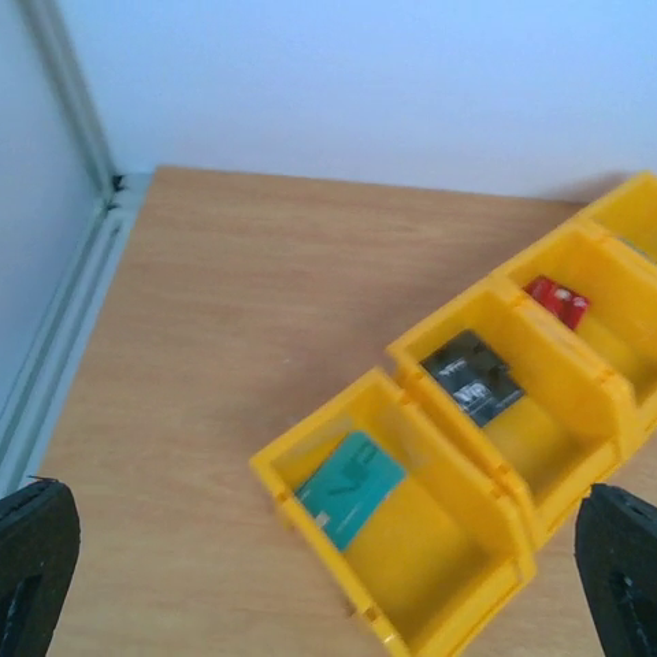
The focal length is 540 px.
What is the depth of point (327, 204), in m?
0.604
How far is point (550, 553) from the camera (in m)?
0.406
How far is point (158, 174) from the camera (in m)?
0.621
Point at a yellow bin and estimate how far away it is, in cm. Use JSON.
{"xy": [441, 557], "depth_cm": 40.0}
